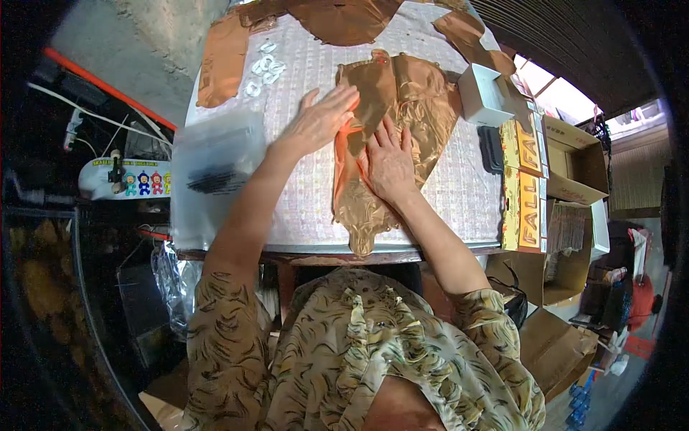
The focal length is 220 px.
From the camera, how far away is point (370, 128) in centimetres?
38.8

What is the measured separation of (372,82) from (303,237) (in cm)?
35.2

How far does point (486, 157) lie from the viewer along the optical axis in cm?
38.4

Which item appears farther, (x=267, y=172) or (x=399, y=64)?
(x=399, y=64)

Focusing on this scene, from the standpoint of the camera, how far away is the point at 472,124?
0.398 meters

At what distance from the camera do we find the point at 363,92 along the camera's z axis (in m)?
0.410

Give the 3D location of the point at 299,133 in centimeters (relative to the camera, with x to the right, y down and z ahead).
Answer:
(-6.8, -13.9, 35.5)

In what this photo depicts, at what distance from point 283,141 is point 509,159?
0.476 metres

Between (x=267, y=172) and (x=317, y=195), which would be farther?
(x=317, y=195)

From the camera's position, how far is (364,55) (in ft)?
1.346

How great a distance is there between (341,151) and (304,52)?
282 millimetres

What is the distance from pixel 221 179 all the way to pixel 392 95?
1.269 feet

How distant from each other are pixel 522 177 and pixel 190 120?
30.87 inches

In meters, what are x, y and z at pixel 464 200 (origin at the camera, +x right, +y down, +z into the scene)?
(0.248, -0.028, 0.392)

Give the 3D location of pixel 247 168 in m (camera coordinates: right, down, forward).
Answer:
(-0.174, -0.087, 0.387)

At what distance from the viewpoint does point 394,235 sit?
0.393 meters

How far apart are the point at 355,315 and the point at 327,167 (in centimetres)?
26.0

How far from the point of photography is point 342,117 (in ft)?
1.248

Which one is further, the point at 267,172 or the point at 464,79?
the point at 464,79

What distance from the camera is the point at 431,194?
396 mm

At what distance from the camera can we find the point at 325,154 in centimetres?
40.5
